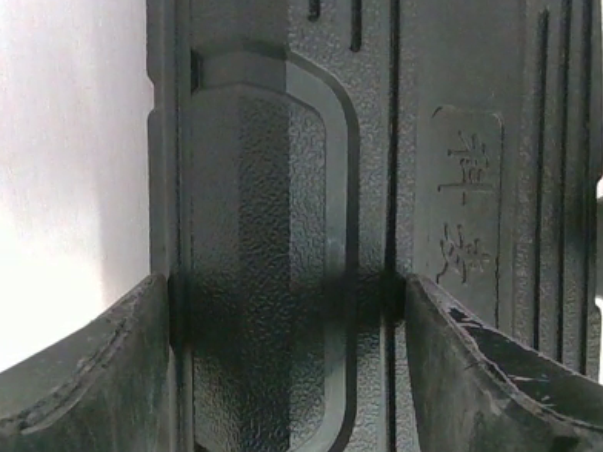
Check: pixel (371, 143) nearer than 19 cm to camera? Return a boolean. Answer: True
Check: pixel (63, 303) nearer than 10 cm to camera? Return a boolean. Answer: False
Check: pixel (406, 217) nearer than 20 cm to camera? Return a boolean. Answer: True
